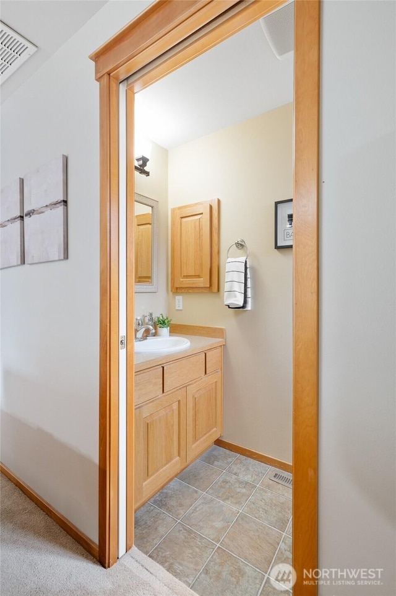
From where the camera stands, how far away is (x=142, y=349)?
1765mm

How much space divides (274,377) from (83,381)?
4.34 feet

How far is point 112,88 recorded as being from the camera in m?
1.24

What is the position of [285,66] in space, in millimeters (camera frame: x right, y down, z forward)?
(498, -1315, 1620)

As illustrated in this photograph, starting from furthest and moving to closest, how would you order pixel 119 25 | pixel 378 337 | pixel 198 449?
pixel 198 449
pixel 119 25
pixel 378 337

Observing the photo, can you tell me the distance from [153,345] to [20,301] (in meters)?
0.91

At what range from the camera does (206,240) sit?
2.34 metres

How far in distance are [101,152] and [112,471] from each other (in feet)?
4.64

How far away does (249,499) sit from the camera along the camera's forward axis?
5.75ft

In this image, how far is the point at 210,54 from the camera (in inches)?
60.5

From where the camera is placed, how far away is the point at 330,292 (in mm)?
713

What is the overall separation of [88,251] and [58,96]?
34.1 inches

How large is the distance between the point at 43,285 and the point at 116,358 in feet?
2.24

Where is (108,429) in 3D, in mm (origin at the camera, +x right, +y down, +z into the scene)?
(-396, 580, 1262)

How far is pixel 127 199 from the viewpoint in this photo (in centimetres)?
132

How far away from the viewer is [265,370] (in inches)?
83.6

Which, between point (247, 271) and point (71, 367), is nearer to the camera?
point (71, 367)

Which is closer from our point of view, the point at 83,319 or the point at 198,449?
the point at 83,319

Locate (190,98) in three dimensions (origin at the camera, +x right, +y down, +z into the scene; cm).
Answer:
(-5, -134, 191)

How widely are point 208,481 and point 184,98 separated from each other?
102 inches

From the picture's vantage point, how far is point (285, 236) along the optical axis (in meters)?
1.99

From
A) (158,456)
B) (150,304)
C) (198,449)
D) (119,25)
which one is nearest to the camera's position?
(119,25)

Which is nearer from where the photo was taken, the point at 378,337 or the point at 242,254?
the point at 378,337
